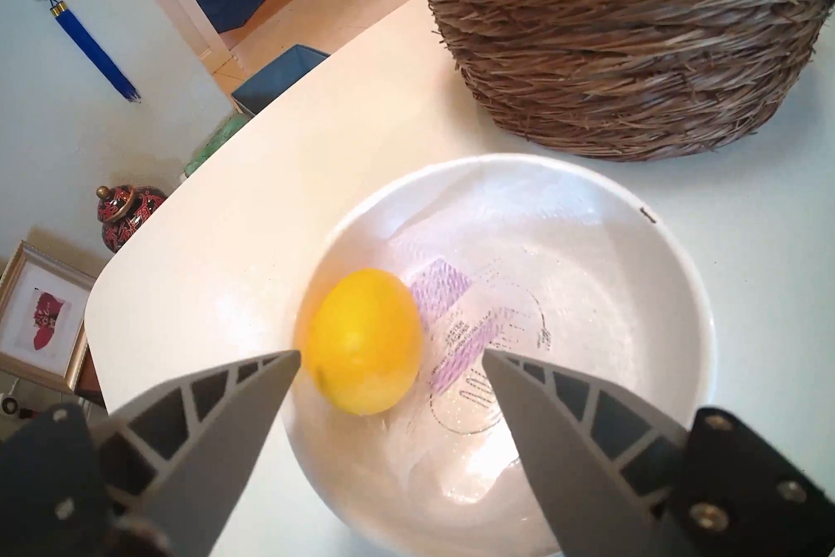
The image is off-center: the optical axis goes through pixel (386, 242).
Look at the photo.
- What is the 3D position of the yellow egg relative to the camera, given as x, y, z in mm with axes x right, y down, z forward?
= (-9, 35, 134)
